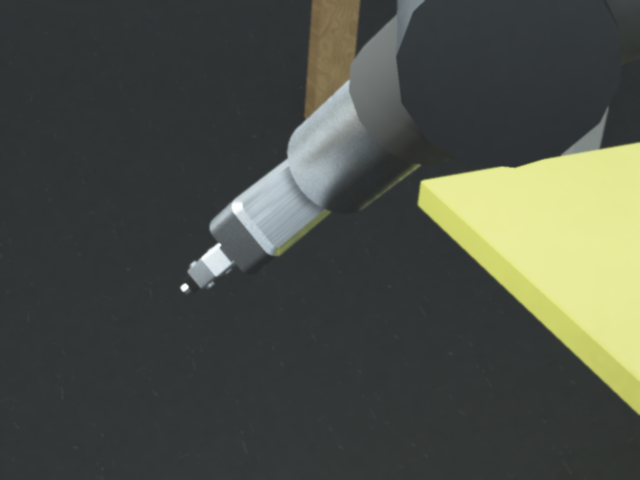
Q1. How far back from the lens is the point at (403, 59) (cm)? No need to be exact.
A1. 46 cm

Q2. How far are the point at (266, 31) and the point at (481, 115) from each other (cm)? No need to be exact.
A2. 266 cm

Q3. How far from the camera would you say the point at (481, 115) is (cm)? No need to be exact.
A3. 47 cm

